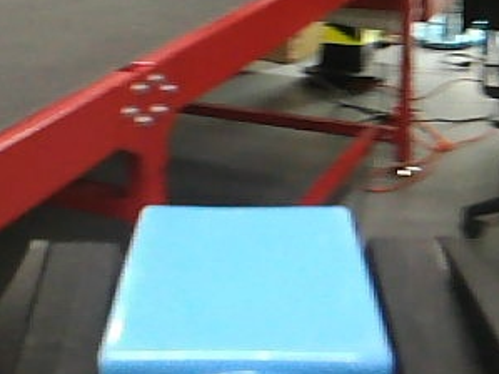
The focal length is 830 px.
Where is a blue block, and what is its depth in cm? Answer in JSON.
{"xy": [247, 364], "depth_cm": 8.3}
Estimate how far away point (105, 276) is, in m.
0.103
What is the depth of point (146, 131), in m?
1.068
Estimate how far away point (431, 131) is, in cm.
333.3
